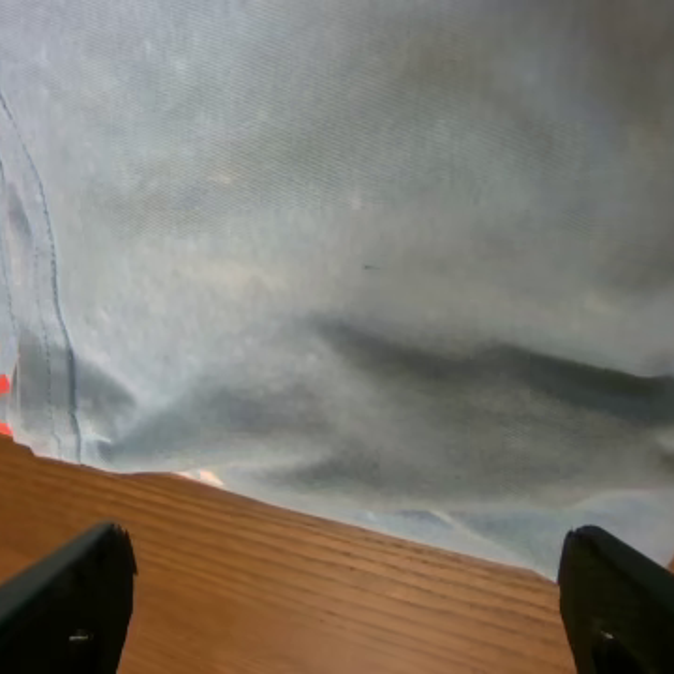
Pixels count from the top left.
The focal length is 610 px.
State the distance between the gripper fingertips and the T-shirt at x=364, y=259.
Roughly 3.3 inches
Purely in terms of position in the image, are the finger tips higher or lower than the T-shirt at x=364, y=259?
Lower
